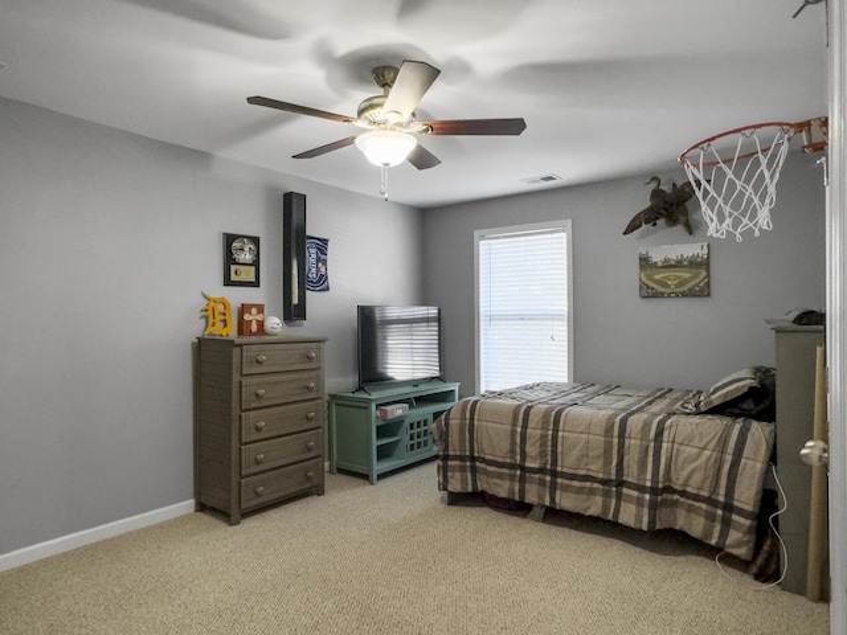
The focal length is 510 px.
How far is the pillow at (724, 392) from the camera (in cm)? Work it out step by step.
Endpoints: (698, 403), (757, 375)
True size ≈ 35.0 cm
Apparent size = √((757 - 698)² + (403 - 375)²) = 65 px
Distance from the camera = focal length × true size / apparent size = 510 × 35.0 / 65 = 274.6 cm
